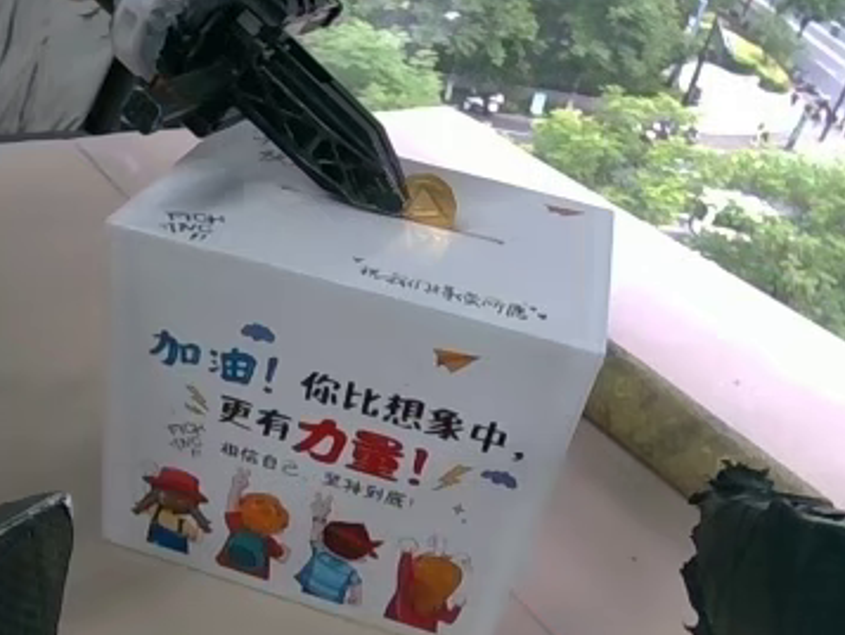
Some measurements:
Measured across, the box seen at [344, 394] comes to 0.156m.
The estimated depth of the box seen at [344, 394] from the camera is 0.305m.
Straight-line distance, the box seen at [344, 394] to the gold coin seen at [429, 193]: 0.095m.
